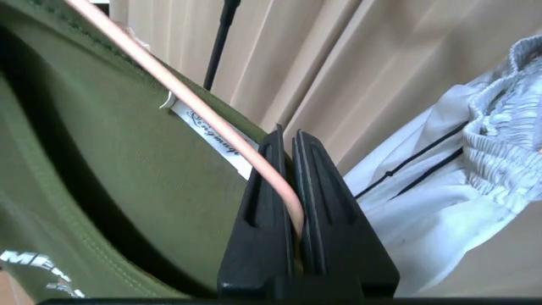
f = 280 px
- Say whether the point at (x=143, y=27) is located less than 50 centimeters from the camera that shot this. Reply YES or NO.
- NO
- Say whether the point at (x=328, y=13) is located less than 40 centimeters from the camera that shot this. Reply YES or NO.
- NO
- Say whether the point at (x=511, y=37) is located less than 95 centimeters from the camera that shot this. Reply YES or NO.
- YES
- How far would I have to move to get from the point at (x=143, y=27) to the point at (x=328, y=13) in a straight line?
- 91.4 centimeters
